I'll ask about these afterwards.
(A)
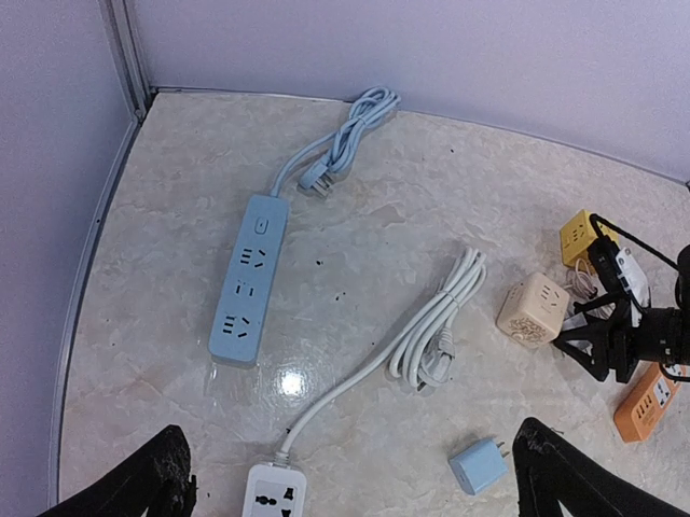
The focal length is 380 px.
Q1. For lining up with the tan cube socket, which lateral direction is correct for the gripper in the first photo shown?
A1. right

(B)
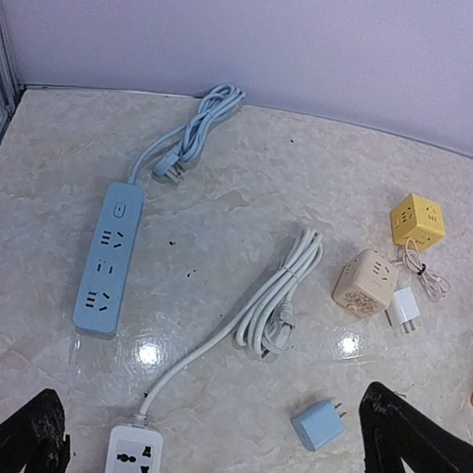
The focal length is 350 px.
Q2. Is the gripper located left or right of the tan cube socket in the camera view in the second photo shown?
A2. left

